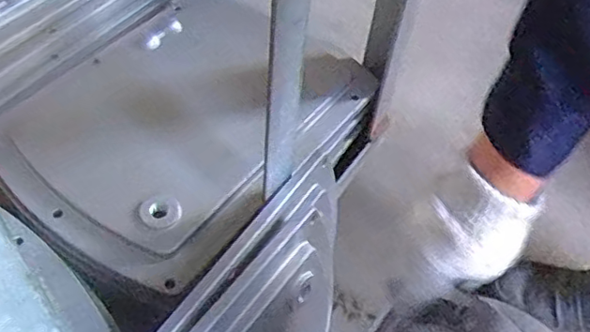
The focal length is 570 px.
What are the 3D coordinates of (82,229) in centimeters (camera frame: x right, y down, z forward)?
(-18.7, 5.6, 49.5)

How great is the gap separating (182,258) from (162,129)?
14.2cm

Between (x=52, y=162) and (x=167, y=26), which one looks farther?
(x=167, y=26)

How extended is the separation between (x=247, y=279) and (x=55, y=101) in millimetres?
294

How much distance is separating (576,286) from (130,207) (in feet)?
1.715

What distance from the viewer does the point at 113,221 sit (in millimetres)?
502

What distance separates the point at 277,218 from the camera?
0.481 metres

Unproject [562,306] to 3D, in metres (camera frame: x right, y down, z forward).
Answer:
(0.312, 0.164, 0.681)

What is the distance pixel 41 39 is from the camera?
590mm

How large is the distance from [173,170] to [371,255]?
33.4cm

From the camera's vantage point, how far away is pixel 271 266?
45.8cm

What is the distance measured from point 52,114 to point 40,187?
0.089 metres

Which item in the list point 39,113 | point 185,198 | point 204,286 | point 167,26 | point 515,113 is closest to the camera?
point 515,113

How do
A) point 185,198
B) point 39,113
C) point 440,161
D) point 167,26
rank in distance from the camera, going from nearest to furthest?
point 185,198, point 39,113, point 167,26, point 440,161

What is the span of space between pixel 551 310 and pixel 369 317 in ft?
0.693

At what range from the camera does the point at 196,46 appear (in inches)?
25.02

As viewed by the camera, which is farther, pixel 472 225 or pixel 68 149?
pixel 68 149

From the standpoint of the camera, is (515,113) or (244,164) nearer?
(515,113)

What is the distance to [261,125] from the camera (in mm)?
571

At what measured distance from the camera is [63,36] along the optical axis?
0.604 m

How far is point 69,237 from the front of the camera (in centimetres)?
48.9

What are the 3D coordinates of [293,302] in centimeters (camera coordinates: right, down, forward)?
(-0.2, 11.6, 48.8)

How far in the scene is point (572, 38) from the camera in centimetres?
34.3
